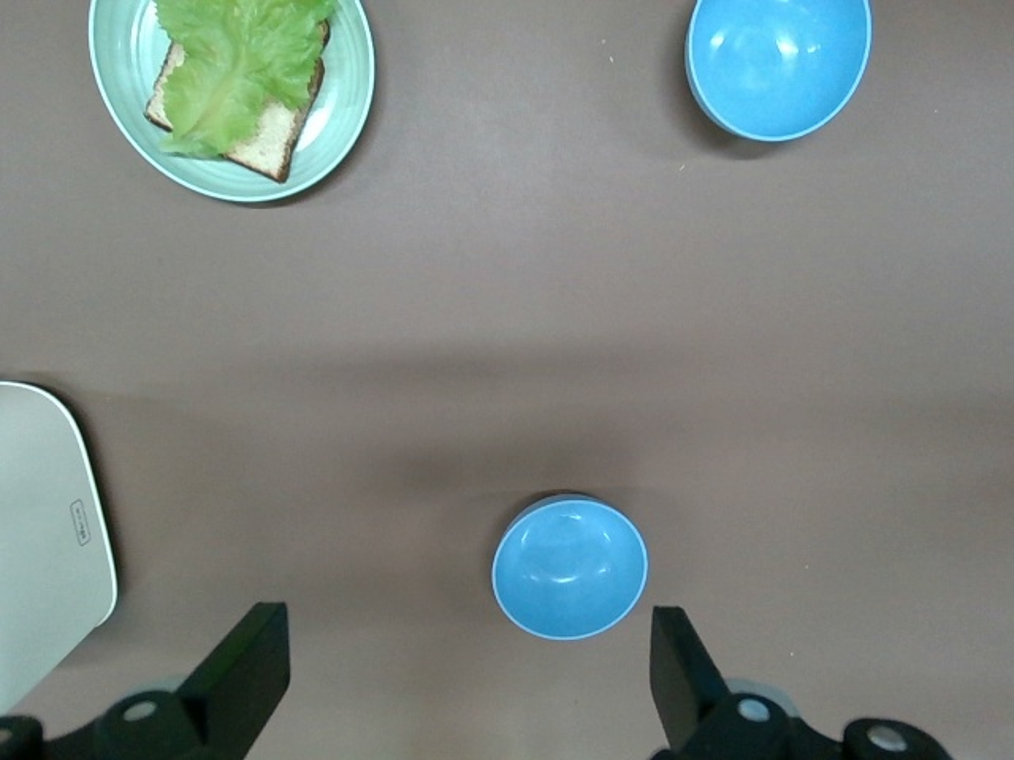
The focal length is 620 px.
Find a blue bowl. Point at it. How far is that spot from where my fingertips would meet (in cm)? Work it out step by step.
Where the fingertips would meet: at (473, 618), depth ≈ 16.4 cm
Blue bowl: at (572, 558), depth ≈ 56.6 cm
Forward = object depth - fingertip depth = 56.6 - 16.4 = 40.2 cm
Right of the fingertips ≈ 6.6 cm
Down from the fingertips ≈ 9.6 cm
Straight-line distance = sqrt(forward^2 + right^2 + down^2) = sqrt(40.2^2 + 6.6^2 + 9.6^2) = 41.9 cm
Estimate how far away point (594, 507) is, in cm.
53.6
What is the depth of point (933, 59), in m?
0.494
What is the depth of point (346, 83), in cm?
47.2
